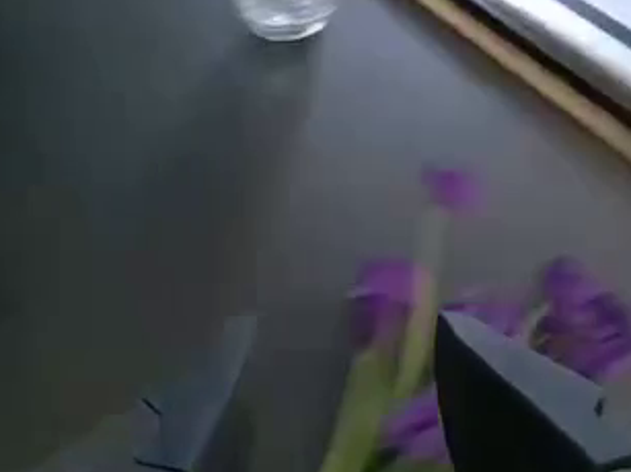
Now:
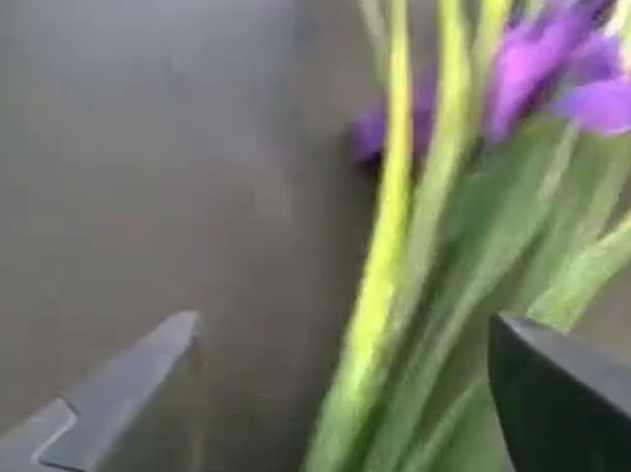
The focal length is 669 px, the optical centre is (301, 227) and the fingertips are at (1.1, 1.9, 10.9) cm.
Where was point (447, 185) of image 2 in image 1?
[358, 463]
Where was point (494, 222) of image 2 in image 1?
out of view
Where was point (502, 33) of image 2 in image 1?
[403, 399]
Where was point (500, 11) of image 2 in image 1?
[409, 387]
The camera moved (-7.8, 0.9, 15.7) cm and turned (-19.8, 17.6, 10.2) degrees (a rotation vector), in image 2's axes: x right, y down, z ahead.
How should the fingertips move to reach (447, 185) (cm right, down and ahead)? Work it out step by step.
Same point in image 1: (358, 463)
Lens distortion: small
Without the rotation = (358, 463) rotated by (19.8, -17.6, -10.2) degrees = (171, 229)
Parallax in x = 171 - 447 = -276 px
Pixels from centre = 171 - 301 = -130 px
Depth = (focal length * move right - pixels from centre * move ahead) / parallax = (669 * (-7.8) - (-130) * 15.7) / (-276) = (-5218.2 - (-2041)) / (-276) = -3177.2 / (-276) = 11.5 cm
Right of the camera = (x - centre x) * depth / focal length = (447 - 301) * 11.5 / 669 = 2.5 cm
Down from the camera = (y - centre y) * depth / focal length = (185 - 227) * 11.5 / 669 = -0.7 cm
Offset = (right, down, depth) - fingertips = (2.5, -0.7, 11.5) - (1.1, 1.9, 10.9) = (1.4, -2.6, 0.6) cm
Between the fingers? no
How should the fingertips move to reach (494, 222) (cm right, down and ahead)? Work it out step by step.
Same point in image 1: out of view, so can't triangulate
Depth: about 11.6 cm
Right of the camera = (x - centre x) * depth / focal length = (494 - 301) * 11.6 / 669 = 3.3 cm
Down from the camera = (y - centre y) * depth / focal length = (222 - 227) * 11.6 / 669 = -0.1 cm
Offset = (right, down, depth) - fingertips = (3.3, -0.1, 11.6) - (1.1, 1.9, 10.9) = (2.2, -2.0, 0.7) cm
Between the fingers? maybe
